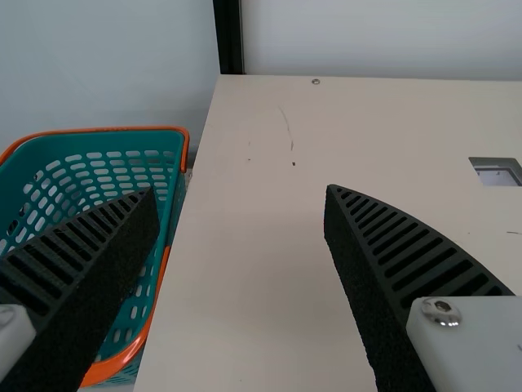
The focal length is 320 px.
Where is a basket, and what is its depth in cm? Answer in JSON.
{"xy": [57, 173], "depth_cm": 55.3}
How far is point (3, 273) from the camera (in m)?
0.08
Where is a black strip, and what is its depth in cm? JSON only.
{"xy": [223, 15], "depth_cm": 49.6}
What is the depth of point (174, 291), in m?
0.30
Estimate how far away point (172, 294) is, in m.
0.29
